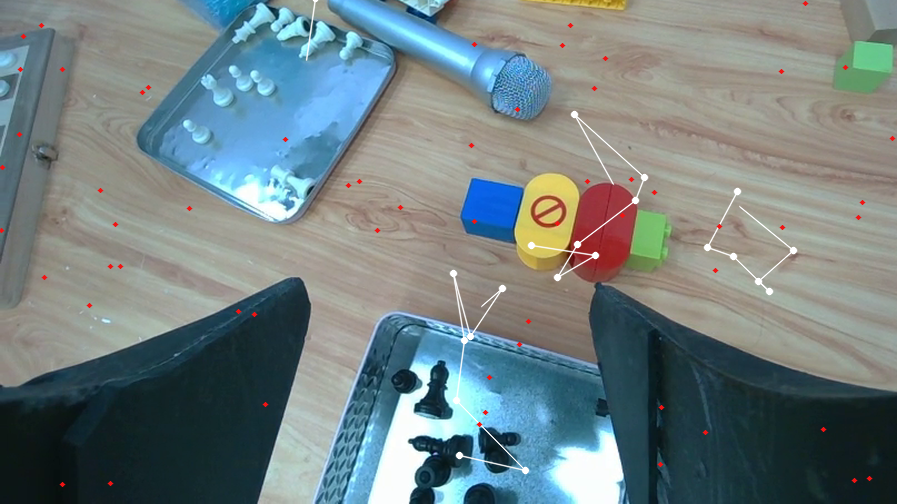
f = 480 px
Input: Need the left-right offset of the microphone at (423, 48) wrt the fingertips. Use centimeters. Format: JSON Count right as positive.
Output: {"right_cm": -3}
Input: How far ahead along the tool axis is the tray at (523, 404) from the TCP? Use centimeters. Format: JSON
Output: {"estimate_cm": 3}
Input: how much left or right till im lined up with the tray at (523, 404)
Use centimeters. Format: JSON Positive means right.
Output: {"right_cm": 4}
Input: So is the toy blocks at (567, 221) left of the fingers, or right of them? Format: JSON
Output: {"estimate": "right"}
